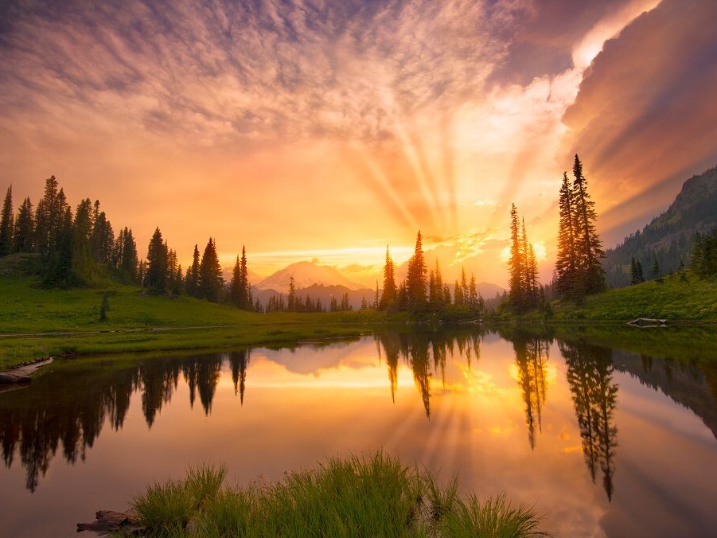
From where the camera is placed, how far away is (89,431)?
45.5 ft

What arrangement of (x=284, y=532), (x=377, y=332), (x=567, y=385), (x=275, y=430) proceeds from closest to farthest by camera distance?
(x=284, y=532)
(x=275, y=430)
(x=567, y=385)
(x=377, y=332)

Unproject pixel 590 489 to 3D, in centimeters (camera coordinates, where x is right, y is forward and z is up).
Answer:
(498, 800, -475)

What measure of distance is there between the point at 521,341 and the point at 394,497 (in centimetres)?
3718

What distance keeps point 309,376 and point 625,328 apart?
40.6 m

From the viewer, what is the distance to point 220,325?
79029 millimetres

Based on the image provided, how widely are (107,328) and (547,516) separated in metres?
67.9

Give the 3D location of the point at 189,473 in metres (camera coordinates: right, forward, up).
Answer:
(-4.37, 9.74, -5.31)

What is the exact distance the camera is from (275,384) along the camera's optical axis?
22785 millimetres

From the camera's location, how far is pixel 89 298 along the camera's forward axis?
7946 cm

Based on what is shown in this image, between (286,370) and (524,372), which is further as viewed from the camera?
(286,370)

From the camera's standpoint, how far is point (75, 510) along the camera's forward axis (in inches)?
328

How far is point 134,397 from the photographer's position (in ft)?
63.0

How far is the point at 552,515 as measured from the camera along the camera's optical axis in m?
7.13

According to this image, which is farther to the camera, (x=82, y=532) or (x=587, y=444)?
(x=587, y=444)

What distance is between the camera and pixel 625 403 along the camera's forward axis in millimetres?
14252

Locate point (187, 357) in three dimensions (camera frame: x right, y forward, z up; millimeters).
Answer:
(-15869, 34947, -8316)

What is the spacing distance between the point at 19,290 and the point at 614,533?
343 feet

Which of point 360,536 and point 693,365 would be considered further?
point 693,365

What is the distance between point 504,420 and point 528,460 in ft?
12.2

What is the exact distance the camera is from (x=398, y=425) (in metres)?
13.6

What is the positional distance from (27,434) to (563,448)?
1764cm

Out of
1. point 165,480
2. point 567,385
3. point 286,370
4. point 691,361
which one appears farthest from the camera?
point 286,370
